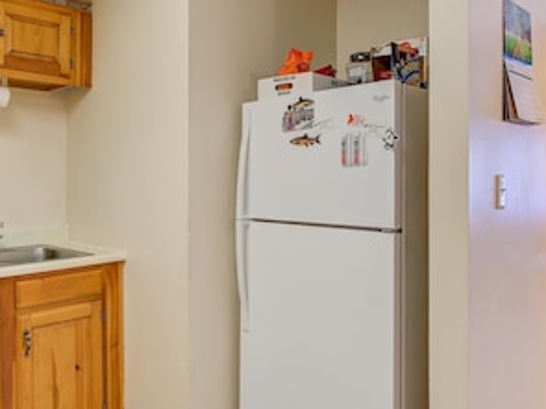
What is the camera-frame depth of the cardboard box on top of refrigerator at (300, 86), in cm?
217.6
